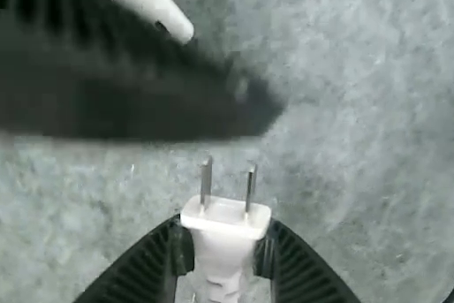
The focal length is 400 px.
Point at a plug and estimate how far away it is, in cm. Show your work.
Position in the image: (227, 226)
Edge pixels: (181, 221), (254, 249)
Span in pixels = √((254 − 181)² + (249 − 221)²) = 78 px
Actual span ≈ 2.3 cm
Depth = focal length × actual span / span in pixels = 400 × 2.3 / 78 = 11.8 cm
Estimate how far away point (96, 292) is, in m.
0.090
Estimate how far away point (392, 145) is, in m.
0.200
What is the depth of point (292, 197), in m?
0.198
